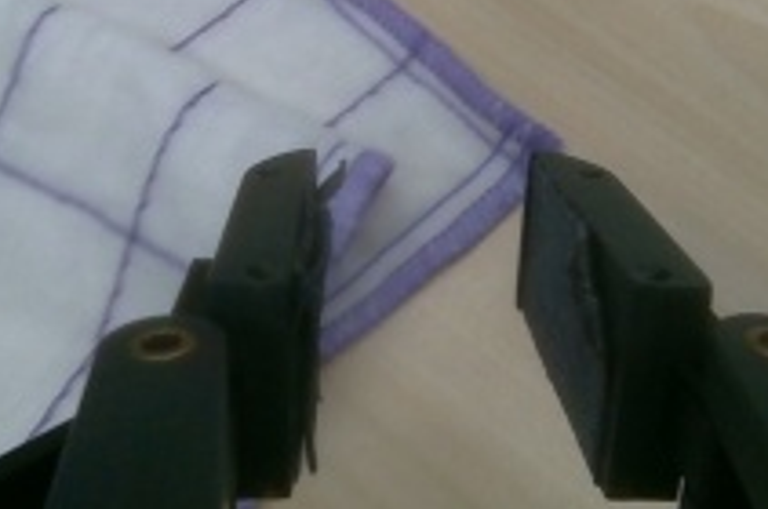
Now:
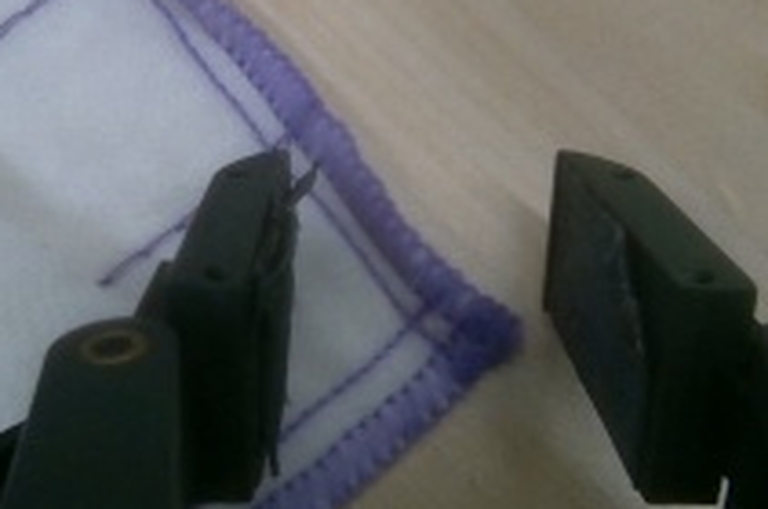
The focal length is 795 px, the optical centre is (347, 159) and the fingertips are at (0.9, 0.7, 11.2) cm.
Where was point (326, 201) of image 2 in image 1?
[437, 88]
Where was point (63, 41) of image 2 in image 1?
[265, 16]
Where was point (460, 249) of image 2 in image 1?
[524, 100]
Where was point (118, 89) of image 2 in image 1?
[302, 39]
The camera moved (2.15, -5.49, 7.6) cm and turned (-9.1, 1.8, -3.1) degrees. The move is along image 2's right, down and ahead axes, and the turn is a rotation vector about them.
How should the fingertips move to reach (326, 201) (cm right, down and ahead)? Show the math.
Match in image 1: (437, 88)
Lens distortion: small
Corrected for the turn = (437, 88) rotated by (9.1, -1.8, 3.1) degrees = (421, -37)
Disparity in y = -37 - 201 = -238 px
Pixels from centre = -37 - 159 = -196 px
Depth = (focal length × move down - pixels from centre × move ahead) / disparity = (795 × (-5.49) - (-196) × 7.6) / (-238) = (-4364.55 - (-1489.6)) / (-238) = -2874.95 / (-238) = 12.1 cm
Right of the camera = (x - centre x) × depth / focal length = (326 - 347) × 12.1 / 795 = -0.3 cm
Down from the camera = (y - centre y) × depth / focal length = (201 - 159) × 12.1 / 795 = 0.6 cm
Offset = (right, down, depth) - fingertips = (-0.3, 0.6, 12.1) - (0.9, 0.7, 11.2) = (-1.2, -0.1, 0.9) cm
Is that point where the fingertips would close? maybe
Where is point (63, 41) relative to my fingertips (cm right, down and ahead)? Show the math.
Match in image 1: (265, 16)
Lens distortion: small
Corrected for the turn = (265, 16) rotated by (9.1, -1.8, 3.1) degrees = (247, -125)
Disparity in x = 247 - 63 = 184 px
Pixels from centre = 247 - 347 = -100 px
Depth = (focal length × move right - pixels from centre × move ahead) / disparity = (795 × 2.15 - (-100) × 7.6) / 184 = (1709.25 - (-760)) / 184 = 2469.25 / 184 = 13.4 cm
Right of the camera = (x - centre x) × depth / focal length = (63 - 347) × 13.4 / 795 = -4.8 cm
Down from the camera = (y - centre y) × depth / focal length = (41 - 159) × 13.4 / 795 = -2.0 cm
Offset = (right, down, depth) - fingertips = (-4.8, -2.0, 13.4) - (0.9, 0.7, 11.2) = (-5.7, -2.7, 2.2) cm
Is that point where the fingertips would close? no
